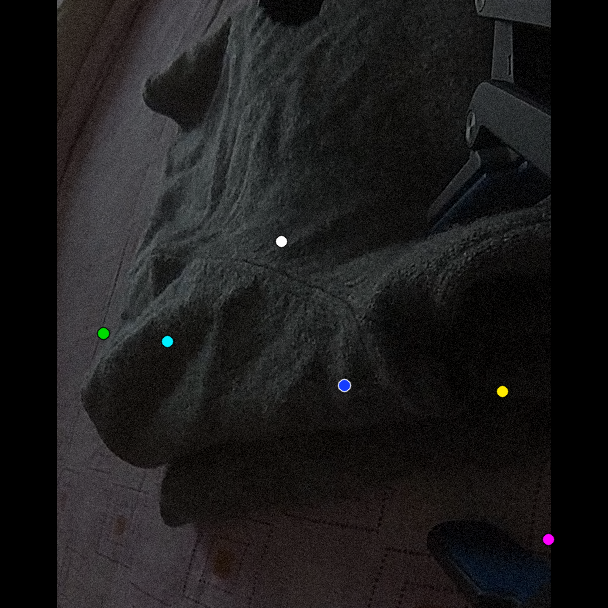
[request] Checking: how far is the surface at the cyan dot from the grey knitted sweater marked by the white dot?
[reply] 47 mm
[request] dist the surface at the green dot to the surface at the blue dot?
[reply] 268 mm
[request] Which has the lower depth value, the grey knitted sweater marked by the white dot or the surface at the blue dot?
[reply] the surface at the blue dot
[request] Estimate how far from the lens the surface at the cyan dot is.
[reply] 185 mm
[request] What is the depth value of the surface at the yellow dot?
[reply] 127 mm
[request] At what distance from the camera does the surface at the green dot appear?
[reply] 365 mm
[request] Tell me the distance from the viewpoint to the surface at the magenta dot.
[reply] 123 mm
